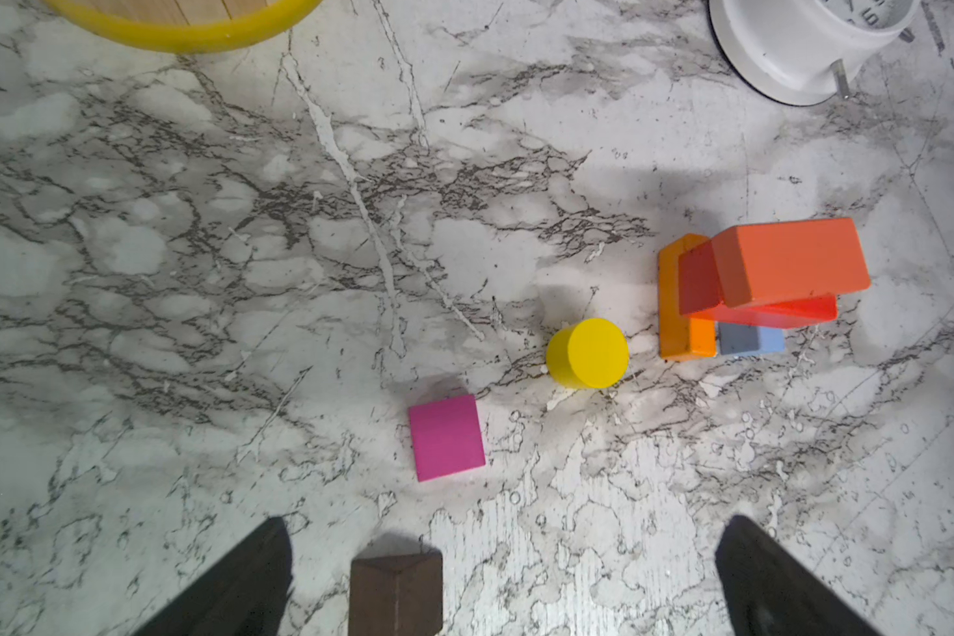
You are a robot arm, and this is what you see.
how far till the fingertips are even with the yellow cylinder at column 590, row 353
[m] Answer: 0.102 m
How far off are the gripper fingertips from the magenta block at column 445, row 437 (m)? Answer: 0.099 m
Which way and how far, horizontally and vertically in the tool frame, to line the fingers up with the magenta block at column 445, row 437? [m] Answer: Left 0.023 m, down 0.049 m
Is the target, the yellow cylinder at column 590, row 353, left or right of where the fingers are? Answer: Right
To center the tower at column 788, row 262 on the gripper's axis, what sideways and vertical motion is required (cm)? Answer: Right 11.5 cm, up 2.1 cm
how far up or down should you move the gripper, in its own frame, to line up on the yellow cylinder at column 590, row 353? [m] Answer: Down 0.022 m
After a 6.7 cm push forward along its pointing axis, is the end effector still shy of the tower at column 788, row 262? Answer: Yes
